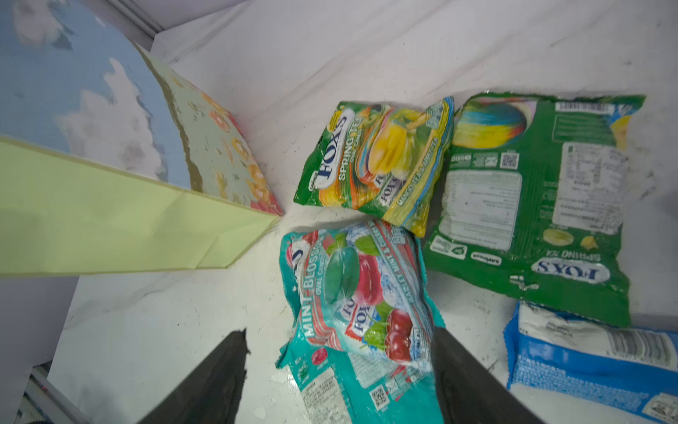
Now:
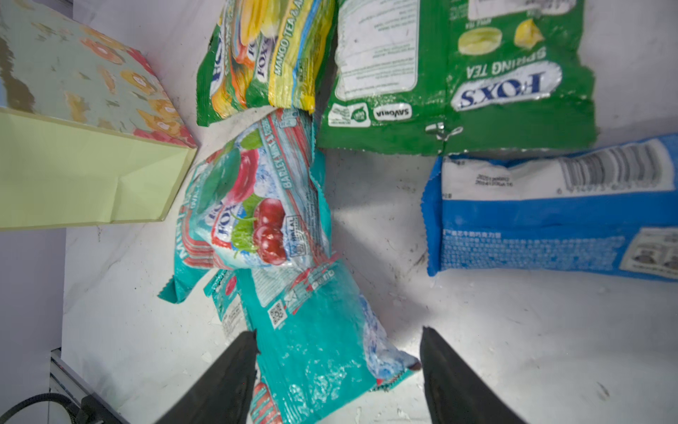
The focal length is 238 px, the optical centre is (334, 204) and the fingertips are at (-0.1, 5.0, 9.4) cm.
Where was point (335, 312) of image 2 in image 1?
[434, 406]
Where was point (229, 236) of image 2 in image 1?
[363, 332]
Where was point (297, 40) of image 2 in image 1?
[420, 187]
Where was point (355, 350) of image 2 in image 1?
out of view
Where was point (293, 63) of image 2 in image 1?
[413, 202]
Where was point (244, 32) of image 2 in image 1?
[373, 164]
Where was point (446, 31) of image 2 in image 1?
[536, 223]
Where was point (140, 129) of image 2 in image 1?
[251, 200]
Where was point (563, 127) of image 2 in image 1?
[608, 308]
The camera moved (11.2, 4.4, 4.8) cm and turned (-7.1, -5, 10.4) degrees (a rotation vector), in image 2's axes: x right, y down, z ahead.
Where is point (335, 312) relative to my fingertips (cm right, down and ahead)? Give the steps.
In image 1: (434, 406)
Lens distortion: small
Corrected for the turn = (434, 406) rotated by (7.1, 5, -10.4) degrees = (481, 346)
Disparity in x = 481 − 335 = 146 px
Pixels from centre = 481 − 334 = 147 px
Depth = (focal length × move right − pixels from centre × move ahead) ÷ disparity = (238 × 11.2 − 147 × 4.8) ÷ 146 = (2665.6 − 705.6) ÷ 146 = 1960 ÷ 146 = 13.4 cm
Right of the camera ≈ 0.1 cm
Down from the camera ≈ 5.7 cm
Offset = (right, down, depth) − fingertips = (0.1, 5.7, 13.4) − (-0.1, 5.0, 9.4) = (0.2, 0.7, 4.0) cm
Would closing now pinch that exact spot? no
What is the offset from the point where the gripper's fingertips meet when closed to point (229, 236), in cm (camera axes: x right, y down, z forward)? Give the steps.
In image 1: (363, 332)
Lens distortion: small
Corrected for the turn = (363, 332) rotated by (7.1, 5, -10.4) degrees = (401, 289)
Disparity in x = 401 − 229 = 172 px
Pixels from centre = 401 − 334 = 67 px
Depth = (focal length × move right − pixels from centre × move ahead) ÷ disparity = (238 × 11.2 − 67 × 4.8) ÷ 172 = (2665.6 − 321.6) ÷ 172 = 2344 ÷ 172 = 13.6 cm
Right of the camera ≈ -6.1 cm
Down from the camera ≈ 1.7 cm
Offset = (right, down, depth) − fingertips = (-6.1, 1.7, 13.6) − (-0.1, 5.0, 9.4) = (-6.0, -3.3, 4.2) cm
Would closing now pinch that exact spot? no
